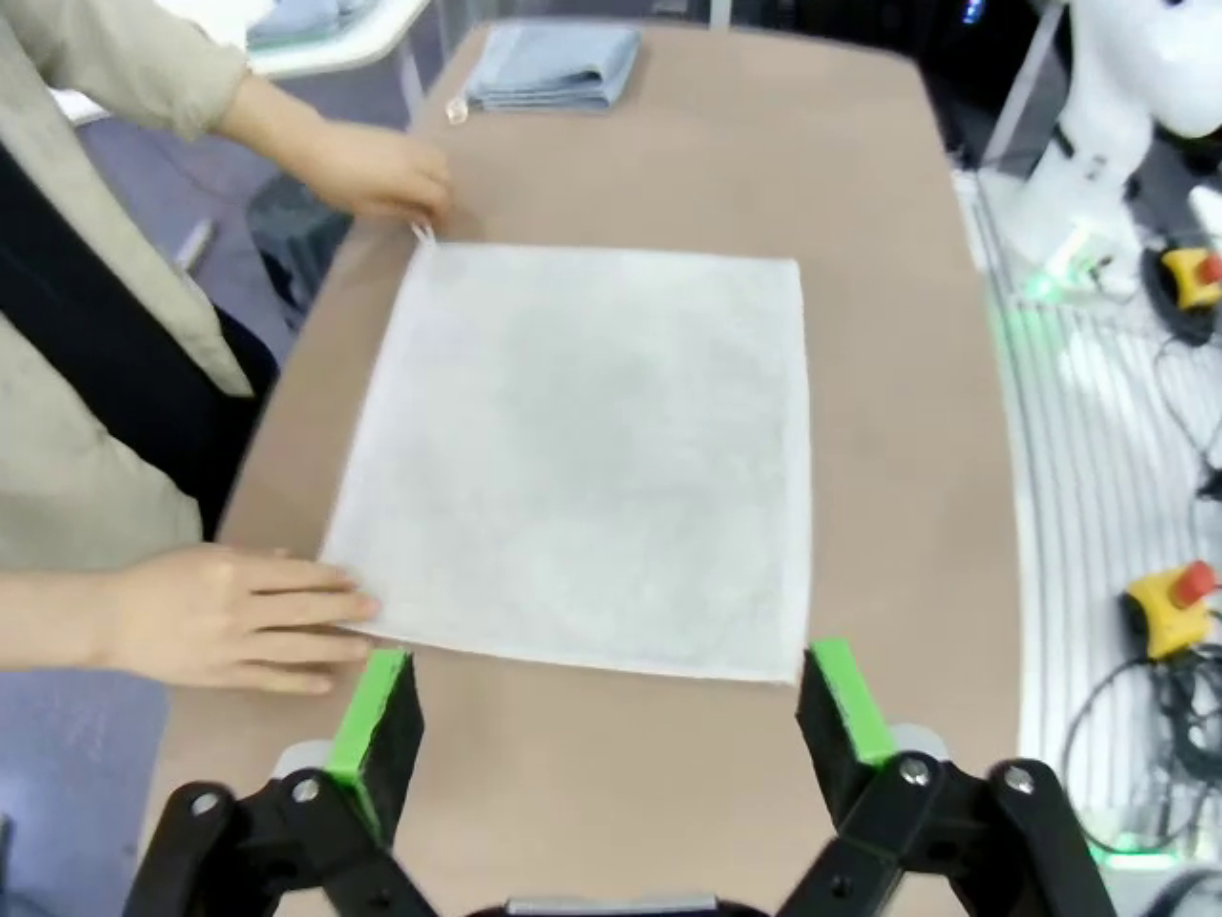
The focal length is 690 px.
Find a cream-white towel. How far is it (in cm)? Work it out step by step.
Location: (594, 449)
Edges: (352, 441), (809, 474)
Span in pixels = sqrt((809 - 352)^2 + (474 - 441)^2) = 458 px
Physical span: about 34.3 cm
Distance from the camera = focal length * physical span / span in pixels = 690 * 34.3 / 458 = 51.7 cm
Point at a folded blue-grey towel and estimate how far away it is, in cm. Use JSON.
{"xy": [556, 63], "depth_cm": 69.8}
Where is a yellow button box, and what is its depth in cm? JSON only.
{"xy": [1165, 608], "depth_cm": 49.8}
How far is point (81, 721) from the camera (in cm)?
124.0
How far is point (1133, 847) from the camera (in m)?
0.435
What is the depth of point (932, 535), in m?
0.461
